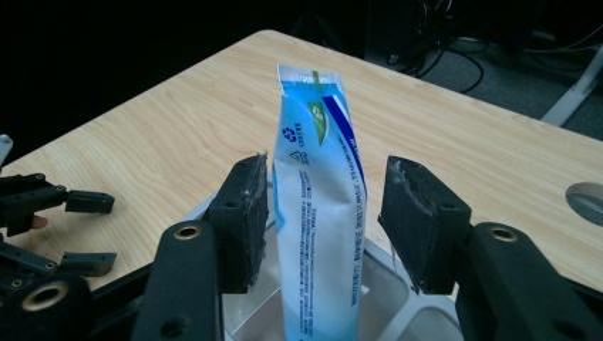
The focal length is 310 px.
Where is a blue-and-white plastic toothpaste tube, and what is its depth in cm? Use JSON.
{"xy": [317, 168], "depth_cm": 11.9}
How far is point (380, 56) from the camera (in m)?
1.603
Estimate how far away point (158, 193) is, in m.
0.333
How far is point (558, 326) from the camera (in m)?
0.047
